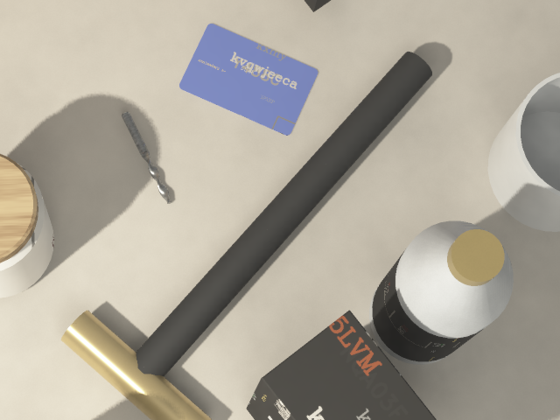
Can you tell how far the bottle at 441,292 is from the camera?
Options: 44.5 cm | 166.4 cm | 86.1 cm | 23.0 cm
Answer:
86.1 cm
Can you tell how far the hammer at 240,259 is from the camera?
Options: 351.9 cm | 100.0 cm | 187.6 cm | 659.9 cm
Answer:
100.0 cm
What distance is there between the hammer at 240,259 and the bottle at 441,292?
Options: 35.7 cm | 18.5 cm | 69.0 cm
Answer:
18.5 cm
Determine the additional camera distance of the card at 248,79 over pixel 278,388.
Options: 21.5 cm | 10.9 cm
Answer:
21.5 cm
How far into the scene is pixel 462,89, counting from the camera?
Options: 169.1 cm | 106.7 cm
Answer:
106.7 cm
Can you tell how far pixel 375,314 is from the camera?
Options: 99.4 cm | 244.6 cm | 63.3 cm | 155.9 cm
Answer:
99.4 cm
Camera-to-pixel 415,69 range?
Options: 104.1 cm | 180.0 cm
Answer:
104.1 cm
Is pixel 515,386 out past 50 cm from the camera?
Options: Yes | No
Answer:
Yes
